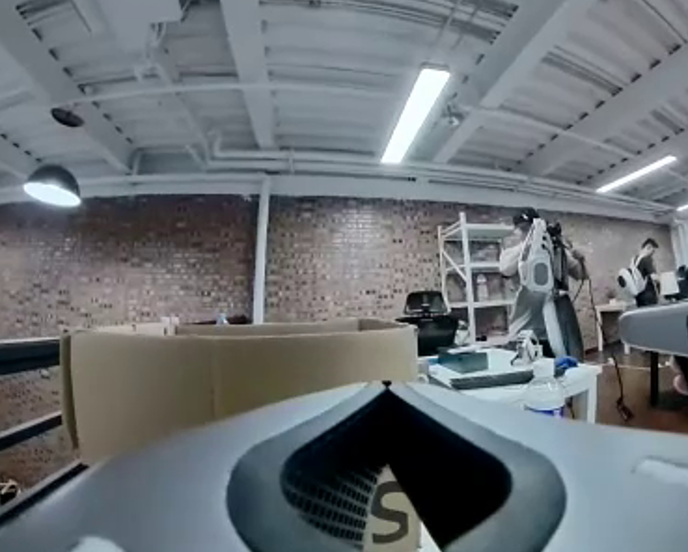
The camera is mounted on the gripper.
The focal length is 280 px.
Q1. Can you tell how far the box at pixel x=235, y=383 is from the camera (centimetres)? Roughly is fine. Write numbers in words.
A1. twenty-seven centimetres

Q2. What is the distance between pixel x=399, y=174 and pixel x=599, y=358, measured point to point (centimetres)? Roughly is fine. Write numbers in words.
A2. four hundred one centimetres

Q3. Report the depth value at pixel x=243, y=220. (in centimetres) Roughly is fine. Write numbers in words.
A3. three hundred fourteen centimetres

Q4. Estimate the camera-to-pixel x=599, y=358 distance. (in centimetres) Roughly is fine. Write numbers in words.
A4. three hundred fifteen centimetres

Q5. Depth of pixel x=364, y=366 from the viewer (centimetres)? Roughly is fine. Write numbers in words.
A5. twenty-nine centimetres

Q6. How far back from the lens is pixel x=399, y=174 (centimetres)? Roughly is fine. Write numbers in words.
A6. three hundred seventeen centimetres

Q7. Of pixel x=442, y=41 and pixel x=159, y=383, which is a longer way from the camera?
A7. pixel x=442, y=41

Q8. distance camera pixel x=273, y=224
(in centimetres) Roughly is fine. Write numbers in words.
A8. three hundred seventeen centimetres

